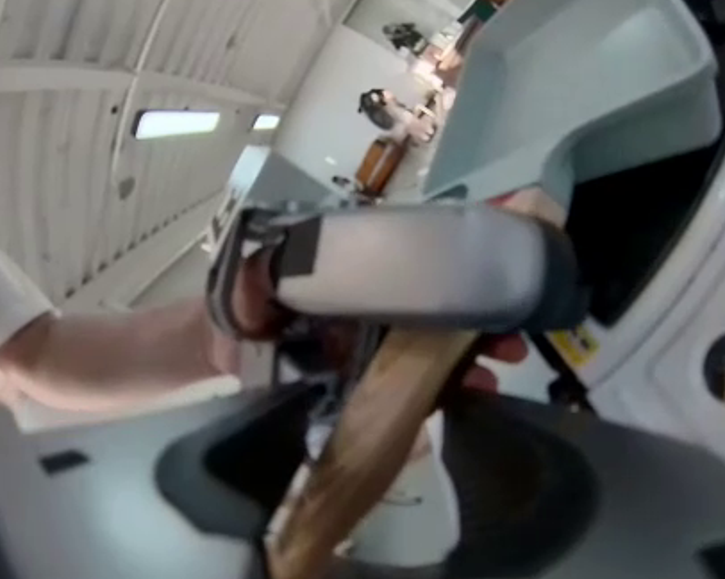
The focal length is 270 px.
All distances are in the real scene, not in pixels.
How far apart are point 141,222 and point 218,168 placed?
5.998ft

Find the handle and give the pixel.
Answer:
[372,431]

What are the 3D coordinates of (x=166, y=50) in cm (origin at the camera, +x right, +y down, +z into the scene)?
(-160.7, -183.3, 138.1)

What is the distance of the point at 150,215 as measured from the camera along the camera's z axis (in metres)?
2.645

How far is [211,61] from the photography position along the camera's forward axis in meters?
1.988

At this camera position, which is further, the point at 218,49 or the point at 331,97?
the point at 331,97

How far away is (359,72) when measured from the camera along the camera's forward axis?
428.3 cm

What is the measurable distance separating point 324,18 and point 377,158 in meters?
2.968

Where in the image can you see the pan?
[579, 38]

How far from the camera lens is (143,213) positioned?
2.481m

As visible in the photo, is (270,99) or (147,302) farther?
(270,99)

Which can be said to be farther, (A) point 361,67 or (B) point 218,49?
(A) point 361,67

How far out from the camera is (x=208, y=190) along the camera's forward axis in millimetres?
3958

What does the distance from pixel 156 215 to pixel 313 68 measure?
13.391 feet

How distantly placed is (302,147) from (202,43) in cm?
349.8

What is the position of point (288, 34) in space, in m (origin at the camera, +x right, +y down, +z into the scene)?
(-1.191, -3.815, 2.968)

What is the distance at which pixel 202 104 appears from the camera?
2.385m

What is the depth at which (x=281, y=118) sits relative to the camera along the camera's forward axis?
4.780 metres

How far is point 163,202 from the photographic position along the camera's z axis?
109.77 inches
